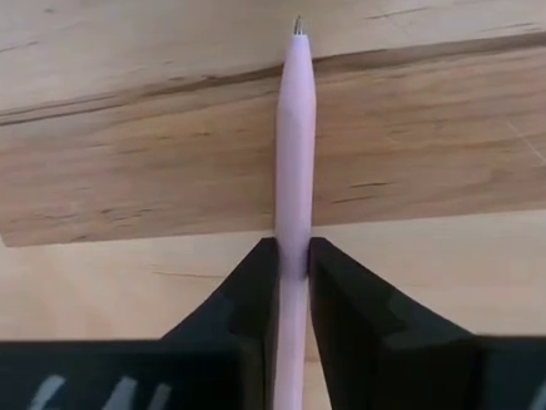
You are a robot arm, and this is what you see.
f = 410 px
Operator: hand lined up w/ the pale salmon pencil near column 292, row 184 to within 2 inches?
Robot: yes
